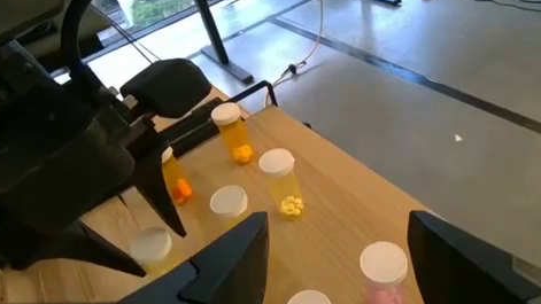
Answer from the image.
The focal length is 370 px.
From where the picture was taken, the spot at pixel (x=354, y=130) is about 189.7 centimeters away.
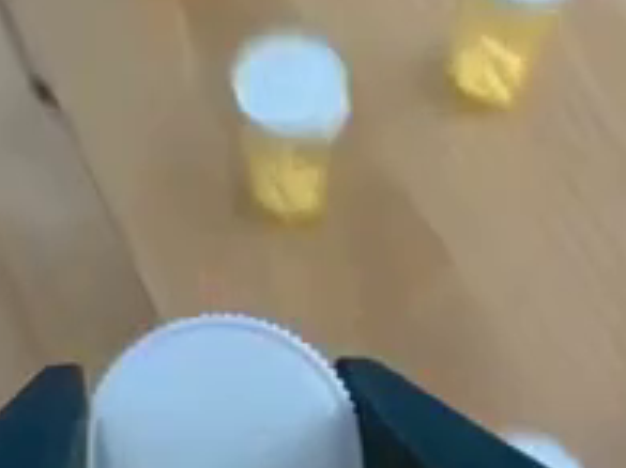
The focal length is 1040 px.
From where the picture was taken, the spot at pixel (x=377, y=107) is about 31.6 centimeters away.
